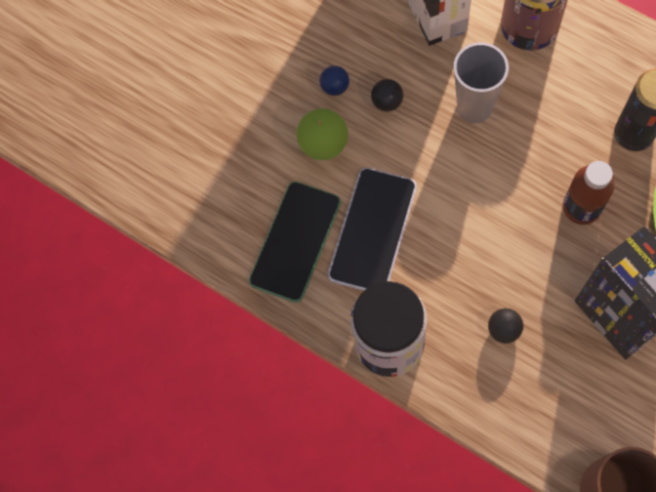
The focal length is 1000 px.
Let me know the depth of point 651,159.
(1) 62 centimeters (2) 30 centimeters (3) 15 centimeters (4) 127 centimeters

4

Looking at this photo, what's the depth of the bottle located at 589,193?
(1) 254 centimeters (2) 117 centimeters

2

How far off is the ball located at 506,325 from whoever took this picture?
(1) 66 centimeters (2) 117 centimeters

2

